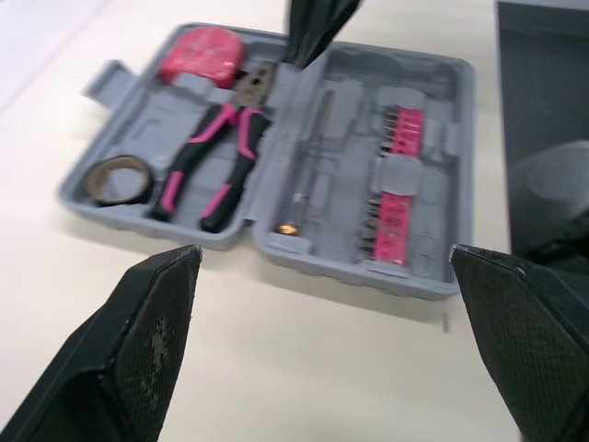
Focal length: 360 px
What's the distance to the spot at pixel column 218, row 157 from the camera position? Answer: ~0.25 m
What's the distance to the spot at pixel column 248, row 97 from the camera position? Answer: ~0.26 m
What's the distance to the spot at pixel column 422, row 223 from the camera position? Answer: ~0.22 m
What's the distance to the spot at pixel column 385, row 54 from the camera position? Answer: ~0.28 m
